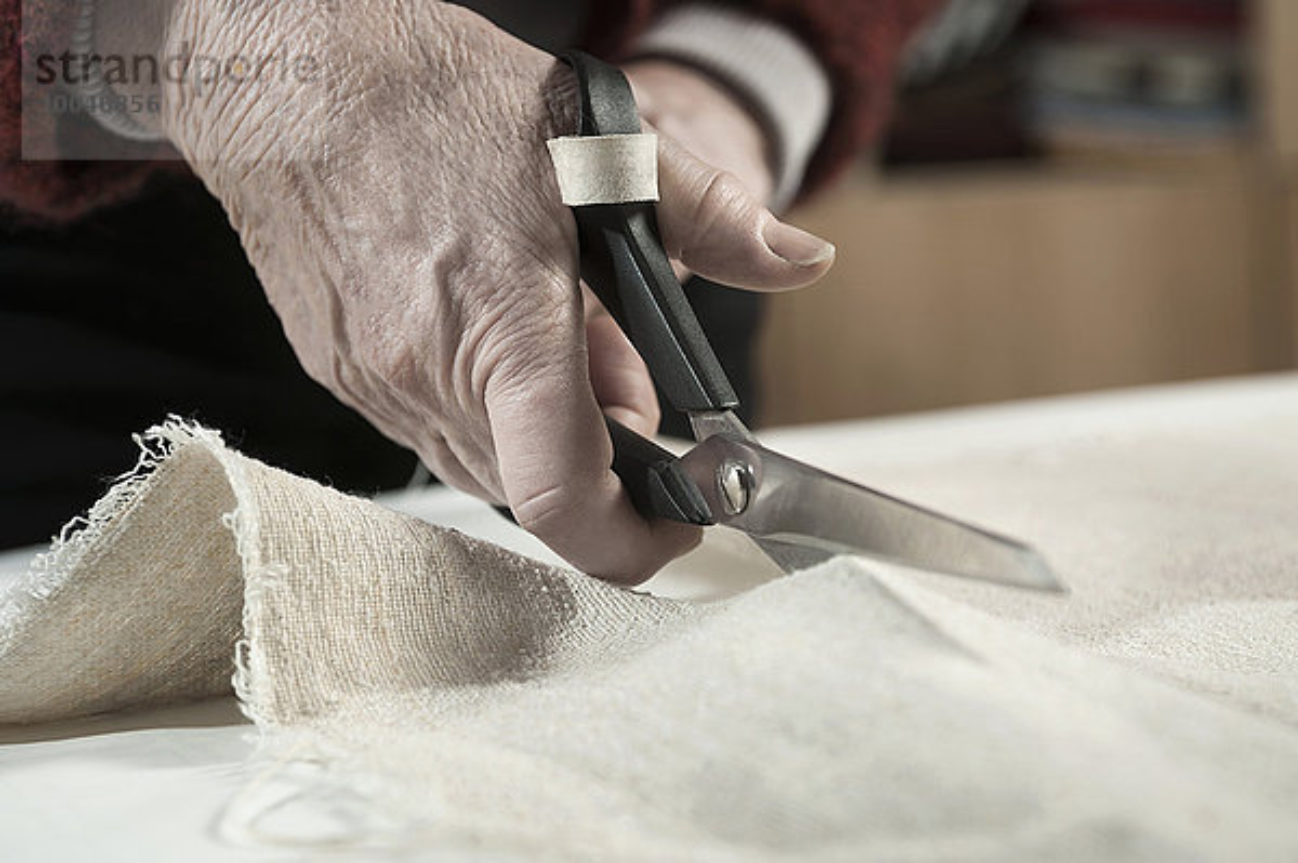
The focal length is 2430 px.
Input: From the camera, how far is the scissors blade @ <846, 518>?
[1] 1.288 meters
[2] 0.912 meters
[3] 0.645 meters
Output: 3
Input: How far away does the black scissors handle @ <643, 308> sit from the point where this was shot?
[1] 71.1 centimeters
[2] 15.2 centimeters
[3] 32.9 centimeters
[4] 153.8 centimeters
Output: 1
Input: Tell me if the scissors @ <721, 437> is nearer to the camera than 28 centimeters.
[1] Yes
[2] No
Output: 2
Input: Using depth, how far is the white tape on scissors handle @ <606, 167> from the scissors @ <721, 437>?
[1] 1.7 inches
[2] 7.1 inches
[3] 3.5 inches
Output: 3
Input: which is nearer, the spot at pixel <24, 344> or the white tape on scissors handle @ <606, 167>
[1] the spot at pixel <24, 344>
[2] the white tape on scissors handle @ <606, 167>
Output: 2
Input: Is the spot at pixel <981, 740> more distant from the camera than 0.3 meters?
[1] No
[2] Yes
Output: 2
